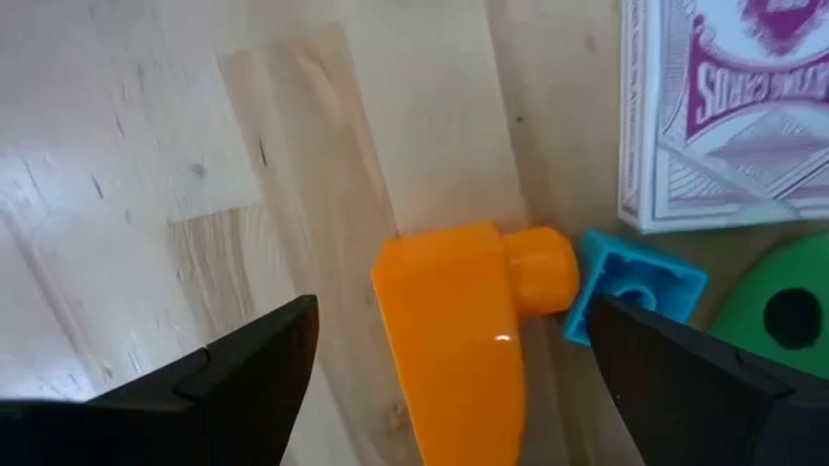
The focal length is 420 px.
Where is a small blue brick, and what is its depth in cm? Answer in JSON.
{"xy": [635, 291], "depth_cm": 12.5}
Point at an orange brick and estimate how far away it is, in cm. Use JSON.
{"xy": [454, 337], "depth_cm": 12.0}
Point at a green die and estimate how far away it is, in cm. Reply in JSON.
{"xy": [784, 311], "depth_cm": 11.8}
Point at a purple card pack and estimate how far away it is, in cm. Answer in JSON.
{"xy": [726, 117], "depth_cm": 11.1}
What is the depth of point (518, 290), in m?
0.119
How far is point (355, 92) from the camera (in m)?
0.135
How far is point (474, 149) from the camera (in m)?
0.137
